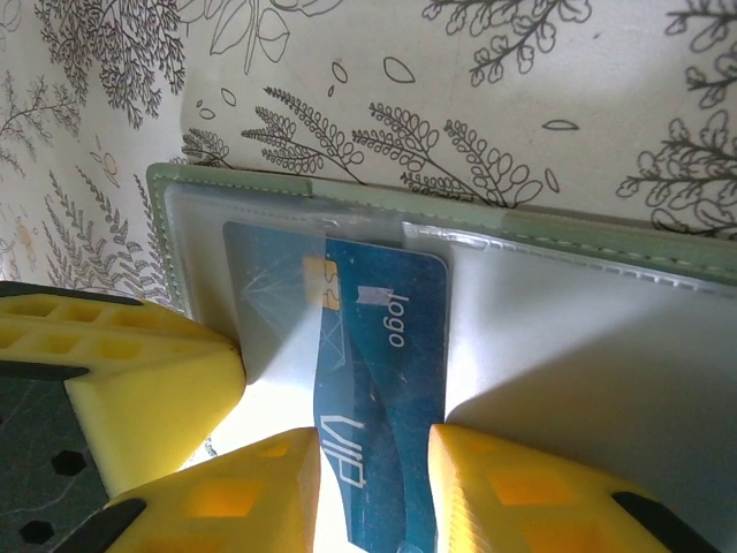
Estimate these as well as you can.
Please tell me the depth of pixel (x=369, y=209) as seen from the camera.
Estimated at 3.4 inches.

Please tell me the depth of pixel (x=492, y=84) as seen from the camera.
Estimated at 2.7 inches.

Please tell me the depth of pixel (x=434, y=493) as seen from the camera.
Estimated at 3.6 inches.

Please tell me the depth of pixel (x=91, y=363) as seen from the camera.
Estimated at 3.7 inches.

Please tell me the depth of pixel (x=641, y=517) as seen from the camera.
Estimated at 2.2 inches.

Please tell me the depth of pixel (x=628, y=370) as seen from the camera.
Estimated at 2.7 inches.

